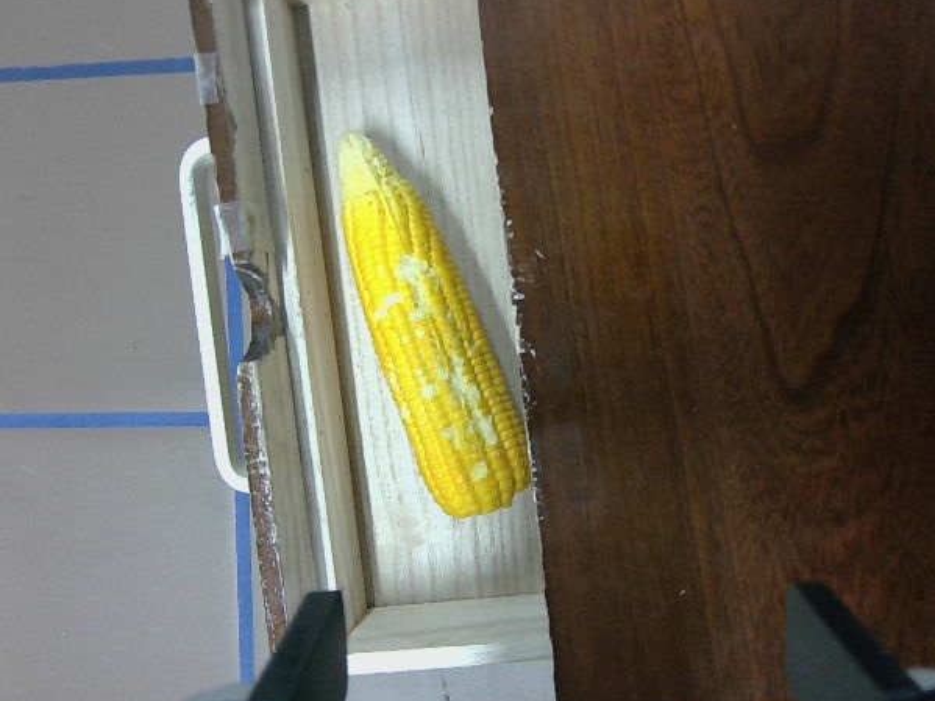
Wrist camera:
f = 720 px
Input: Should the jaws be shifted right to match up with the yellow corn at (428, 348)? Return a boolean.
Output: False
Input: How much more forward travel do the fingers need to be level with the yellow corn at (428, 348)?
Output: Approximately 6.5 in
